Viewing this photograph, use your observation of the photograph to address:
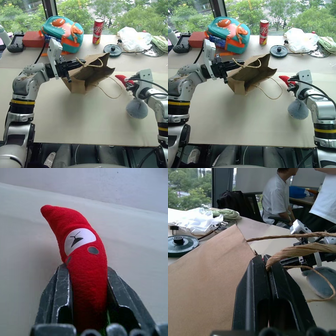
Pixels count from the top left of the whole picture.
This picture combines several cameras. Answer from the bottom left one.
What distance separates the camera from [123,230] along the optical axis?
0.482 ft

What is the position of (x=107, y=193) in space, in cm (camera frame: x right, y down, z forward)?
(3.0, -7.6, 18.0)

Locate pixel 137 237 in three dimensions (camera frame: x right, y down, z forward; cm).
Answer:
(5.3, -1.5, 14.4)

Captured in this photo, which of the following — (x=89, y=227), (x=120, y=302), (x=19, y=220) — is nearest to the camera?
(x=120, y=302)

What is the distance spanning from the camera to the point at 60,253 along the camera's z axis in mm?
99

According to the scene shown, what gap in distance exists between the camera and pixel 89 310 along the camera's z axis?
6.2 centimetres

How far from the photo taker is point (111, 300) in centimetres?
6.2

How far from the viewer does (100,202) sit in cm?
16.7

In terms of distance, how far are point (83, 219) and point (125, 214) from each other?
0.075m

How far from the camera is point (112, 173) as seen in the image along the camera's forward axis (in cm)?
19.9

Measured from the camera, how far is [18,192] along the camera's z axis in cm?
16.4

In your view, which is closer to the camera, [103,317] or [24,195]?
[103,317]

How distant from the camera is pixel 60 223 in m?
0.104

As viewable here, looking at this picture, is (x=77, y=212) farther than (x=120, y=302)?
Yes

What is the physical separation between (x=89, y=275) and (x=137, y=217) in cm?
12.0

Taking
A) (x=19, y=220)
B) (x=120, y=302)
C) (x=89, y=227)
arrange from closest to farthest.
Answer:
(x=120, y=302)
(x=89, y=227)
(x=19, y=220)

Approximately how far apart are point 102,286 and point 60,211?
0.228ft

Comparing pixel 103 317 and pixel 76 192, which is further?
pixel 76 192

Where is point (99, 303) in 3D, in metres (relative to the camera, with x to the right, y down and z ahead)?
(0.007, 0.023, 0.063)

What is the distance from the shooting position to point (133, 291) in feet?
0.212

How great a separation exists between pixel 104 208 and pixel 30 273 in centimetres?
10.9

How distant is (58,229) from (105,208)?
8.0 centimetres
